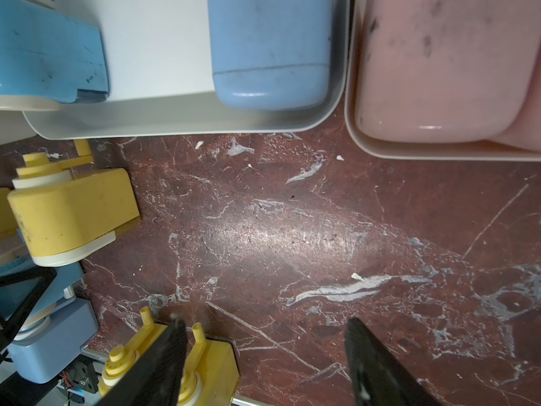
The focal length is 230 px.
Question: In the picture, is moving to the yellow pencil sharpener @ [72, 213] from the centre a move towards or away from the right edge?
1: towards 2: away from
Answer: 2

Question: Suppose the image is mirrored top-to-bottom; is the yellow pencil sharpener @ [72, 213] then positioned lower in it than the light blue pencil sharpener @ [25, 60]?
1: yes 2: no
Answer: 2

